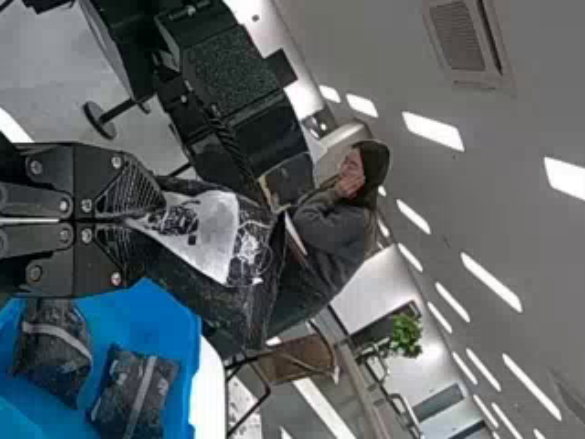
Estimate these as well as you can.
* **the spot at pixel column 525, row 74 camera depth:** 8.7 feet
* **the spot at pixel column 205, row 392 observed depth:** 2.1 feet
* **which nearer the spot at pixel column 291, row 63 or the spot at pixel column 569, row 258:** the spot at pixel column 569, row 258
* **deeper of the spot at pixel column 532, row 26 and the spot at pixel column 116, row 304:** the spot at pixel column 532, row 26
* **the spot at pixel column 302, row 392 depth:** 13.4 feet
